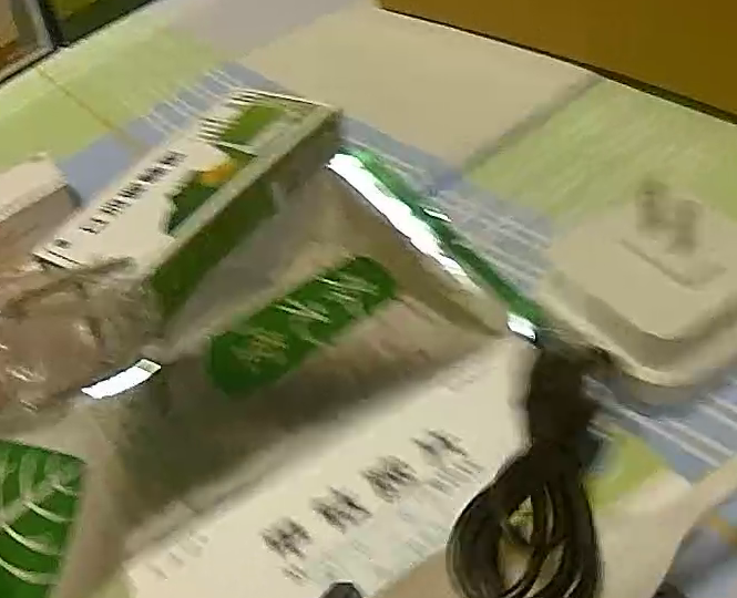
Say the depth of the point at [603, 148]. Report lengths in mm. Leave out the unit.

308

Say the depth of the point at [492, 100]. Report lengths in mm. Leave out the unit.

346

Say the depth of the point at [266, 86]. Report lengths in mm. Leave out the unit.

391

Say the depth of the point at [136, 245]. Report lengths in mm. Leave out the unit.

262

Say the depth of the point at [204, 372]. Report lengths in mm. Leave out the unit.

200

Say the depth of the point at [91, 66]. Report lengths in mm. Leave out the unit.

459

